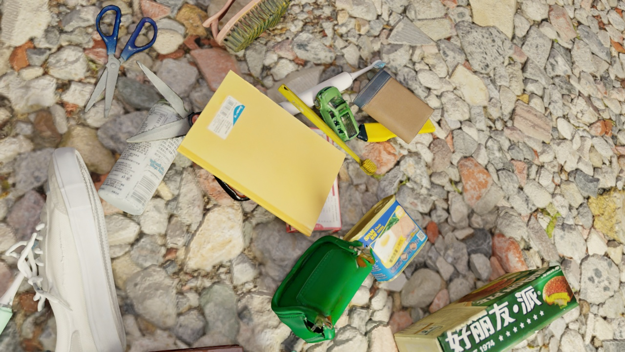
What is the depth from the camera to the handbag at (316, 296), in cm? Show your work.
Edges: (359, 241), (304, 340)
Real size across the line of sight ≈ 14.4 cm
Apparent size = sqrt((359 - 304)^2 + (340 - 241)^2) = 113 px
Focal length ≈ 450 px
Distance from the camera = focal length * real size / apparent size = 450 * 14.4 / 113 = 57.3 cm
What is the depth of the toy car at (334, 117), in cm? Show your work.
Edges: (321, 89), (352, 138)
Real size across the line of sight ≈ 8.9 cm
Apparent size = sqrt((352 - 321)^2 + (138 - 89)^2) = 58 px
Distance from the camera = focal length * real size / apparent size = 450 * 8.9 / 58 = 69.1 cm
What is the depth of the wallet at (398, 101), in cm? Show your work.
Edges: (366, 84), (422, 127)
Real size across the line of sight ≈ 11.5 cm
Apparent size = sqrt((422 - 366)^2 + (127 - 84)^2) = 71 px
Distance from the camera = focal length * real size / apparent size = 450 * 11.5 / 71 = 72.9 cm
